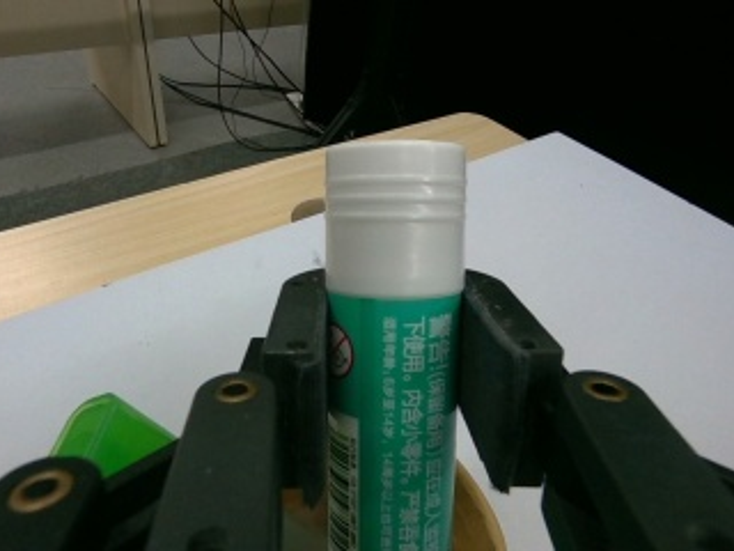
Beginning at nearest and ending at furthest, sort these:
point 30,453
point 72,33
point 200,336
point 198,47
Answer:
point 30,453, point 200,336, point 72,33, point 198,47

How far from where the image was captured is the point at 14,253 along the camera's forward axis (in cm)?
28.4

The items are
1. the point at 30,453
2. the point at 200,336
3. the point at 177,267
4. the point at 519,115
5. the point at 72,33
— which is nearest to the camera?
the point at 30,453

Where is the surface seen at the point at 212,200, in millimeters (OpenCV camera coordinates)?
(-110, -53, 351)

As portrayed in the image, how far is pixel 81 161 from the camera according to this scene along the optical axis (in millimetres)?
1496

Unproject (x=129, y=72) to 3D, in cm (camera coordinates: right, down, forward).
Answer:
(-73.6, -63.0, 150.9)

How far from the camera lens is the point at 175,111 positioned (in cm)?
180.1

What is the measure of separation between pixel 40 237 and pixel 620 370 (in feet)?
1.121

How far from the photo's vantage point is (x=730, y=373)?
0.270 meters

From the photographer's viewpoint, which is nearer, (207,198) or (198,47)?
(207,198)

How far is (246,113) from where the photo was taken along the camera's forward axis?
181.5 centimetres

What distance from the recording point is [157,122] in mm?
1537

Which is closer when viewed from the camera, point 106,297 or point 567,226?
point 106,297

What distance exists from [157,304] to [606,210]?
31.5cm

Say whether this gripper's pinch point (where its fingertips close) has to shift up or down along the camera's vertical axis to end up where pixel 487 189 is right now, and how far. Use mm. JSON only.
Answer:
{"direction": "up", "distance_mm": 71}

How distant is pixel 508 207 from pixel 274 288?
0.185 metres

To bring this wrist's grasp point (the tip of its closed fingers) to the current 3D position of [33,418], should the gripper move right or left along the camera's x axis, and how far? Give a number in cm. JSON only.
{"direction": "left", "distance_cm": 13.9}

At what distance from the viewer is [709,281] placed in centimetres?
32.7

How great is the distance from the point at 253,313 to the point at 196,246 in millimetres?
88

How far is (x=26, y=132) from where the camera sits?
1576mm

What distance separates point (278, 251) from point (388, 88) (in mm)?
1131

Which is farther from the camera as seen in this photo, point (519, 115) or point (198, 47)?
point (198, 47)

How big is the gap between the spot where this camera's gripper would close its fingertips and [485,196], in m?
0.271

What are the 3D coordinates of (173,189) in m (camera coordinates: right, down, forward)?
(-0.140, -0.062, 0.353)

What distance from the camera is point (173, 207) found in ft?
1.110

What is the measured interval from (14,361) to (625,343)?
30.1cm

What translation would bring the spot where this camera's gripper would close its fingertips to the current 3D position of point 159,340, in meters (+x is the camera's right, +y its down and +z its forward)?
(-0.103, 0.023, 0.116)
